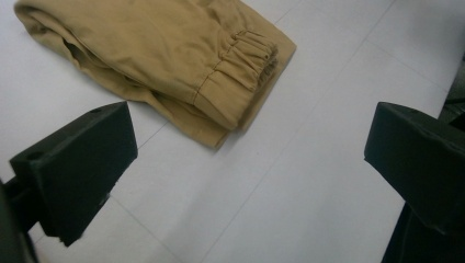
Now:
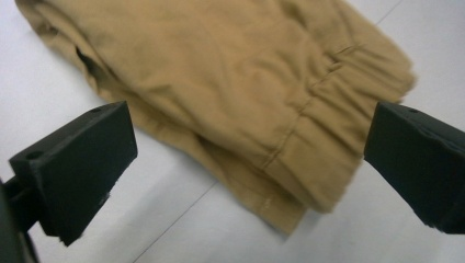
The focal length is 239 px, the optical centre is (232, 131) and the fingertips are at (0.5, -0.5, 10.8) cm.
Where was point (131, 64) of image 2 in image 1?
[103, 45]
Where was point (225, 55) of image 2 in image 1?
[168, 42]
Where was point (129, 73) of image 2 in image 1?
[103, 51]
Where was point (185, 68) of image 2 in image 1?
[141, 48]
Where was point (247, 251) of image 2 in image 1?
[189, 162]
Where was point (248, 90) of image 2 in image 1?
[182, 59]
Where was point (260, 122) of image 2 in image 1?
[188, 73]
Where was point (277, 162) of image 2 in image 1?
[199, 95]
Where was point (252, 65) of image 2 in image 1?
[186, 46]
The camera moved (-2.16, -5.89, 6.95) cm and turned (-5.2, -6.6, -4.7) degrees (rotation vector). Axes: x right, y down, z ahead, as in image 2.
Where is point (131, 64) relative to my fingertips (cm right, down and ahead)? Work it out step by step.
In image 1: (103, 45)
Lens distortion: small
With the camera's turn undone = (103, 45) rotated by (5.2, 6.6, 4.7) degrees = (141, 16)
Shift in y = 16 - 64 = -48 px
Pixels from centre = 16 - 131 = -115 px
Depth = (focal length · move down - pixels from centre · move ahead) / shift = (239 · (-5.89) - (-115) · 6.95) / (-48) = (-1407.71 - (-799.25)) / (-48) = -608.46 / (-48) = 12.7 cm
Right of the camera = (x - centre x) · depth / focal length = (131 - 232) · 12.7 / 239 = -5.4 cm
Down from the camera = (y - centre y) · depth / focal length = (64 - 131) · 12.7 / 239 = -3.6 cm
From the fingertips = (right, down, depth) - fingertips = (-5.4, -3.6, 12.7) - (0.5, -0.5, 10.8) = (-5.9, -3.1, 1.9) cm
If I closed now, would that point be between the fingertips? no
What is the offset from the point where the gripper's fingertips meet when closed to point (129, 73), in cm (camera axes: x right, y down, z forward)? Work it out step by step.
In image 1: (103, 51)
Lens distortion: small
With the camera's turn undone = (103, 51) rotated by (5.2, 6.6, 4.7) degrees = (140, 22)
Shift in y = 22 - 73 = -51 px
Pixels from centre = 22 - 131 = -109 px
Depth = (focal length · move down - pixels from centre · move ahead) / shift = (239 · (-5.89) - (-109) · 6.95) / (-51) = (-1407.71 - (-757.55)) / (-51) = -650.16 / (-51) = 12.7 cm
Right of the camera = (x - centre x) · depth / focal length = (129 - 232) · 12.7 / 239 = -5.5 cm
Down from the camera = (y - centre y) · depth / focal length = (73 - 131) · 12.7 / 239 = -3.1 cm
From the fingertips = (right, down, depth) - fingertips = (-5.5, -3.1, 12.7) - (0.5, -0.5, 10.8) = (-6.0, -2.6, 1.9) cm
If I closed now, would that point be between the fingertips? no
